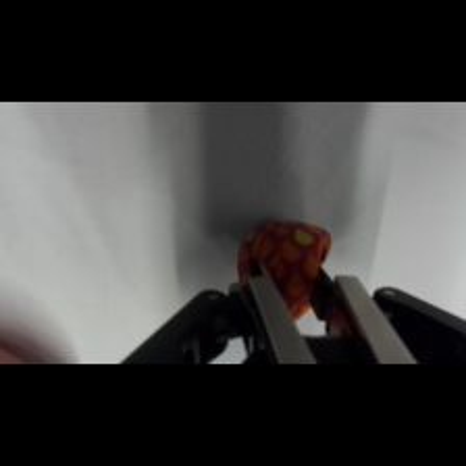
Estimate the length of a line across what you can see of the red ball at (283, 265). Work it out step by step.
Real size: about 4.6 cm
Edges: (239, 251), (316, 276)
Size in the image = sqrt((316 - 239)^2 + (276 - 251)^2) = 81 px
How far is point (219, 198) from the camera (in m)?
0.159
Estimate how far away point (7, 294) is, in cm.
16.9
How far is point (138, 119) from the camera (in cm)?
14.4
